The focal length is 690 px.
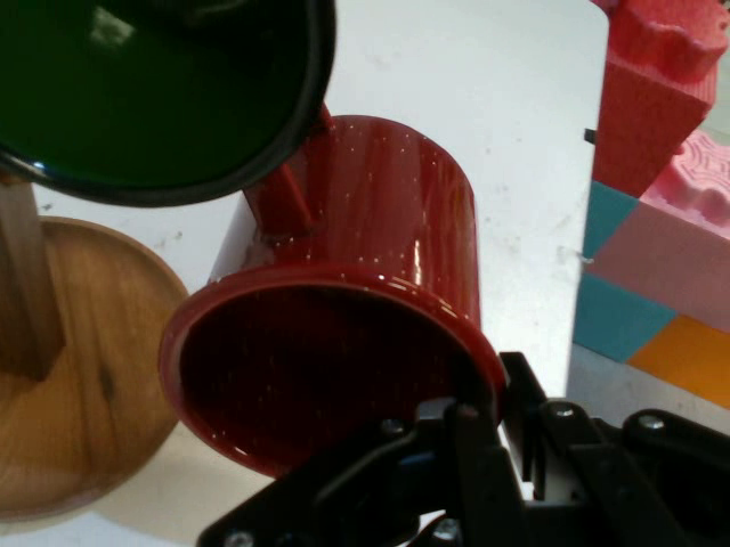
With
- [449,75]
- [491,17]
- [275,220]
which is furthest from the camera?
[491,17]

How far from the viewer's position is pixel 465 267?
0.577ft

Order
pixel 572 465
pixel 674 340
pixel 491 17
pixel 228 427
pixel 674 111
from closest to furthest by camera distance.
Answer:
pixel 572 465
pixel 228 427
pixel 491 17
pixel 674 111
pixel 674 340

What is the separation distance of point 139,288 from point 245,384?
0.16m

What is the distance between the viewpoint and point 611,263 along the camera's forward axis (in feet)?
3.31

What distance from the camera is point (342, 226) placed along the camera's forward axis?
162 mm

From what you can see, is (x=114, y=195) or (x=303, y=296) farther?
(x=303, y=296)

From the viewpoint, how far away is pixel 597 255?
1.00m

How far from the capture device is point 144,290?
34.6cm

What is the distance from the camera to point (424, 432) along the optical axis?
5.52 inches

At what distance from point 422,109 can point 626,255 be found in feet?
1.96

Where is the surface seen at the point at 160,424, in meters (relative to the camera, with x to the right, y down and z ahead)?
(-0.093, 0.069, 0.313)

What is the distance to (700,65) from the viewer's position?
73.8 centimetres

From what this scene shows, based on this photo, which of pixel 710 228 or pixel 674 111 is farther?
pixel 710 228

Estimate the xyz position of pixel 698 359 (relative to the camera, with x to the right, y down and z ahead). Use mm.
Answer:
(541, 141, 1132)

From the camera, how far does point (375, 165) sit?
0.612 feet

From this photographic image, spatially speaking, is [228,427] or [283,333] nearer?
[228,427]

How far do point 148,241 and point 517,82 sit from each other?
0.31 m

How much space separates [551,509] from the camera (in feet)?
0.36

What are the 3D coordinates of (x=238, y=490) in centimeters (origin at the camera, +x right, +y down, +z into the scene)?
(-5.7, 9.8, 31.1)

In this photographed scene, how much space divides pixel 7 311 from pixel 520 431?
0.20 m

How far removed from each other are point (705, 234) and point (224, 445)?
857 mm

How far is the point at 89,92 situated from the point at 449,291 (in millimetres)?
90
